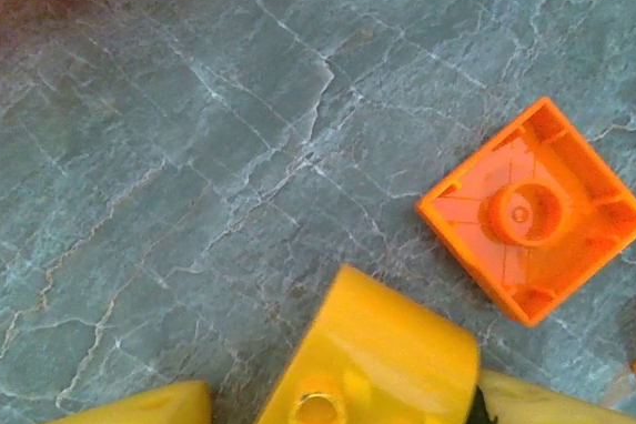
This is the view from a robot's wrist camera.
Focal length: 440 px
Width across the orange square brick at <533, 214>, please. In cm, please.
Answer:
3.2 centimeters
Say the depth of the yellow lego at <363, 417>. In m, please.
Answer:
0.074 meters
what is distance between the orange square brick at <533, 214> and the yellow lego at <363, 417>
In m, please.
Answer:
0.051 meters
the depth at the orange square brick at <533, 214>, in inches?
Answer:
3.4 inches
